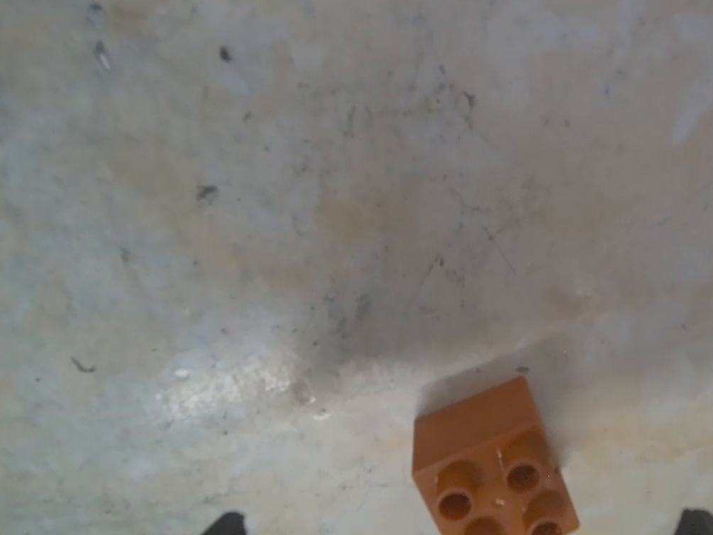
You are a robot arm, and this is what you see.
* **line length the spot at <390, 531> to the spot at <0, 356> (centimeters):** 10
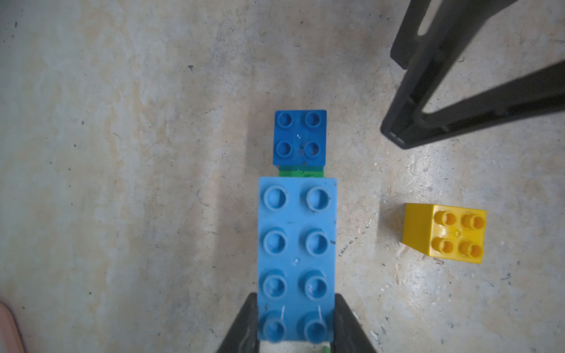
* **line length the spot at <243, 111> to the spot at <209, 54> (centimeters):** 6
